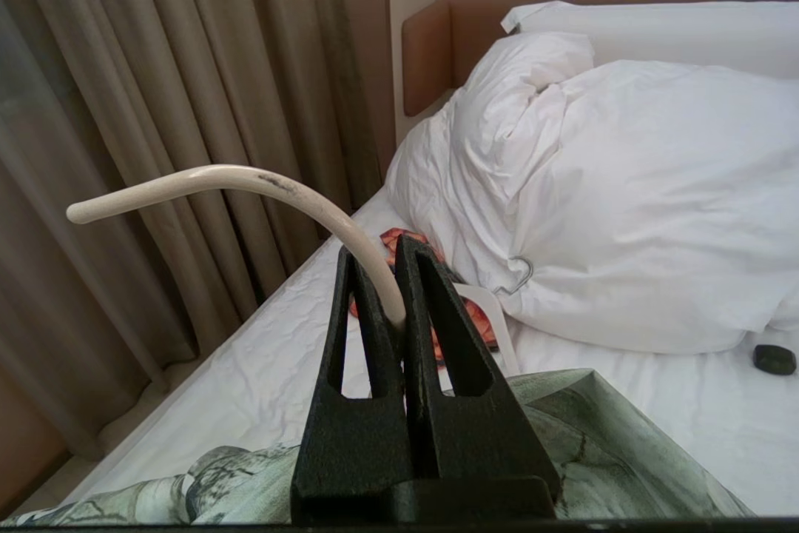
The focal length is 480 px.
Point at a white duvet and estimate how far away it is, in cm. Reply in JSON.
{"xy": [627, 171], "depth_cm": 82.6}
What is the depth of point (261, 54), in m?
1.594
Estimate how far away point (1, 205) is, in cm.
131.4
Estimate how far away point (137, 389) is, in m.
1.787
